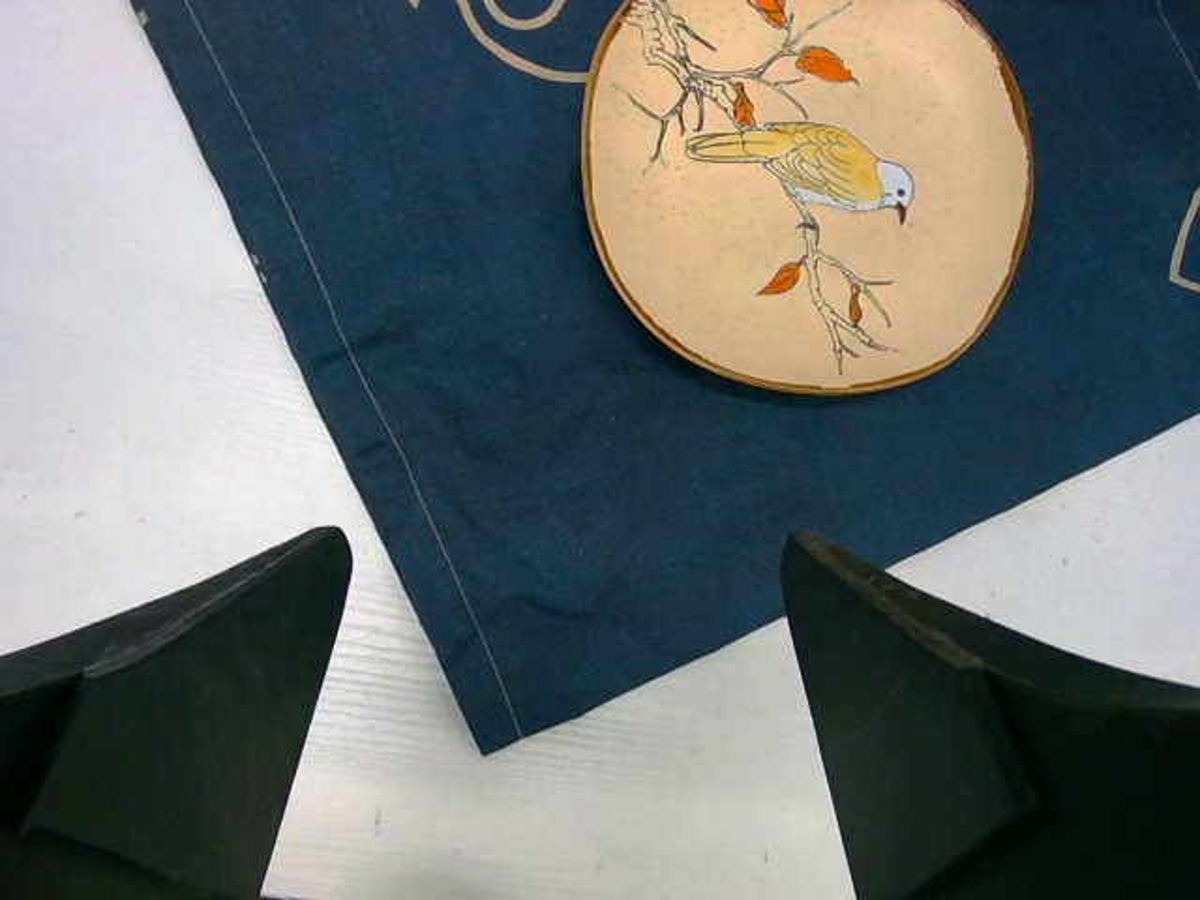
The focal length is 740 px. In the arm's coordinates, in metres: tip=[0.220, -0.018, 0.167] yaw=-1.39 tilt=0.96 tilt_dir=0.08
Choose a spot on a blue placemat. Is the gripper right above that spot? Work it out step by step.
Blue placemat: at (585, 501)
Where the gripper would land: (526, 527)
Offset right in the picture ≈ 0.025 m
Offset up in the picture ≈ 0.012 m
Picture right, in the arm's axes = (cos(yaw), sin(yaw)) = (cos(-1.39), sin(-1.39)) = (0.180, -0.984)
Picture up, in the arm's axes = (-sin(yaw), cos(yaw)) = (0.984, 0.180)
Move = offset right * picture right + offset up * picture up = 0.025 * (0.180, -0.984) + 0.012 * (0.984, 0.180) = (0.016, -0.022) m
Target = tip + move = (0.220, -0.018) + (0.016, -0.022) = (0.236, -0.040) m
Distance to move = sqrt(0.016^2 + (-0.022)^2) = 0.027 m
Lined up (within 0.02 m)? 0.027 >= 0.02, so no
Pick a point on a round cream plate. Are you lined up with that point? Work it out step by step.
Round cream plate: at (810, 167)
Where the gripper would land: (526, 527)
Offset right in the picture ≈ 0.120 m
Offset up in the picture ≈ 0.158 m
Picture right, in the arm's axes = (cos(yaw), sin(yaw)) = (cos(-1.39), sin(-1.39)) = (0.180, -0.984)
Picture up, in the arm's axes = (-sin(yaw), cos(yaw)) = (0.984, 0.180)
Move = offset right * picture right + offset up * picture up = 0.120 * (0.180, -0.984) + 0.158 * (0.984, 0.180) = (0.177, -0.090) m
Target = tip + move = (0.220, -0.018) + (0.177, -0.090) = (0.397, -0.108) m
Distance to move = sqrt(0.177^2 + (-0.090)^2) = 0.199 m
Lined up (within 0.02 m)? 0.199 >= 0.02, so no
